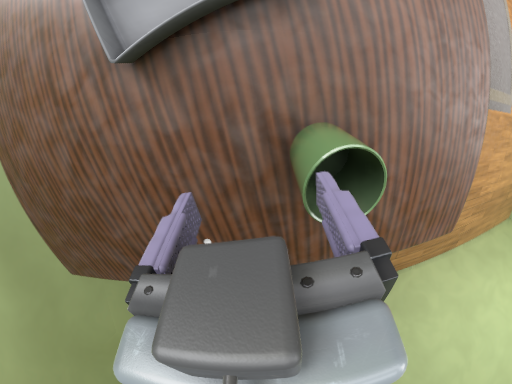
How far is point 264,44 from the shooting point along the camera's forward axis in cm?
17.6

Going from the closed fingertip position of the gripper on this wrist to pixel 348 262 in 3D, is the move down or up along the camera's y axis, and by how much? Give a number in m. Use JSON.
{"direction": "down", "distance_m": 0.021}

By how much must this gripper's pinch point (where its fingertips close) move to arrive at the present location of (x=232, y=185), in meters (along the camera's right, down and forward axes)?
(-0.030, -0.013, 0.107)

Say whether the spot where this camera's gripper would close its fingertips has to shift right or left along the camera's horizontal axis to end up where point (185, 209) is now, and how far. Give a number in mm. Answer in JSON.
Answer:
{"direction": "left", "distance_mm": 48}

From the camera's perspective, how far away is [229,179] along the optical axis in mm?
261

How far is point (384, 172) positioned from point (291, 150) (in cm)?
10.6

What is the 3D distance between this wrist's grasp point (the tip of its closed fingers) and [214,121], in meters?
0.115

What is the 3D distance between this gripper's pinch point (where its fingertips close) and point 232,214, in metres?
0.139

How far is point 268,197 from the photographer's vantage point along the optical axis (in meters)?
0.276

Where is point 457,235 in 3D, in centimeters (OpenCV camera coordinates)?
(253.2, 54.7, 167.0)

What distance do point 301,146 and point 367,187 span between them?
8.1 centimetres

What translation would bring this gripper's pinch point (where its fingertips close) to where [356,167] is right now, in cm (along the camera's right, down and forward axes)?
(11.6, -3.2, 5.9)

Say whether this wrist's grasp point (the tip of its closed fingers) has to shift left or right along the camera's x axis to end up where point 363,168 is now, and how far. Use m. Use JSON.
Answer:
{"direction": "right", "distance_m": 0.117}

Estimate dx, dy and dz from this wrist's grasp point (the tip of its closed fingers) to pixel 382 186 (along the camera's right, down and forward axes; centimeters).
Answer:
(11.8, -0.9, 0.9)

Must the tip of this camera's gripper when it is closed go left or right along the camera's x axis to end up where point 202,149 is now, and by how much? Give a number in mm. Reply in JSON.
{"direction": "left", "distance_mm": 63}

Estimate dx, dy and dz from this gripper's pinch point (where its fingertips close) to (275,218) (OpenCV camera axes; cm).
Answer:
(2.9, 3.4, 13.6)

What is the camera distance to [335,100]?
20.8 centimetres

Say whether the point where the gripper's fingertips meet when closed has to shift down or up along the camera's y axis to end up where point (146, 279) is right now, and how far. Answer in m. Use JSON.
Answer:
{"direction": "down", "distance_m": 0.033}

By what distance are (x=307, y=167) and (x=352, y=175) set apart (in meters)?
0.091

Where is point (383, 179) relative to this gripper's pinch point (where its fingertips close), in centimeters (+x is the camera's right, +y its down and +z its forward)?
(11.7, -1.6, 0.5)
